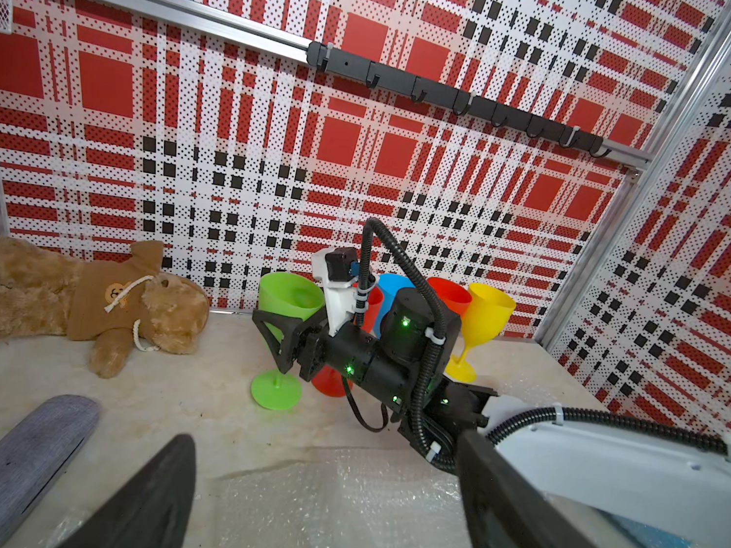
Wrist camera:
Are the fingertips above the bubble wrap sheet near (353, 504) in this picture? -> yes
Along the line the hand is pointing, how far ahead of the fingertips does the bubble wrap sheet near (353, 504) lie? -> about 16.9 cm
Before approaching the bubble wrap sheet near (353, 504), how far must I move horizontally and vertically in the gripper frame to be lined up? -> right: 3.5 cm and down: 33.2 cm
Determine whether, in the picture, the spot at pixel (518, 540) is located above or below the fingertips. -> below
